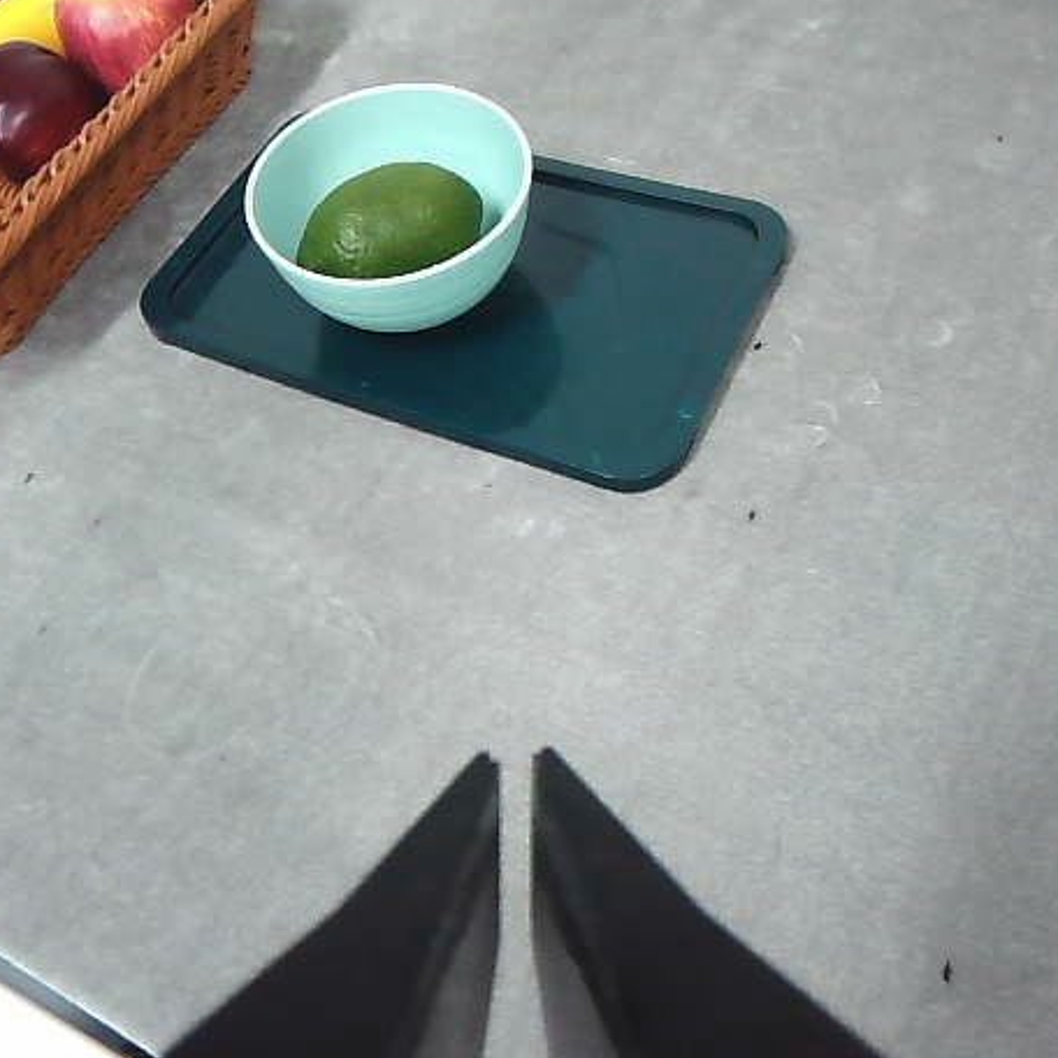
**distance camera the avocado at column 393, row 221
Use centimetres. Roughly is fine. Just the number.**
43

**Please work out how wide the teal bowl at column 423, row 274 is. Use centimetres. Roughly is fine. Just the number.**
11

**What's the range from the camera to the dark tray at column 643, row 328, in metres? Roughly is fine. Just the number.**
0.45

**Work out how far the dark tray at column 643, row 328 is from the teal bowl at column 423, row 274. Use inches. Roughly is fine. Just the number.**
4

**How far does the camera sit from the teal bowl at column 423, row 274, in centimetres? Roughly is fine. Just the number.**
40

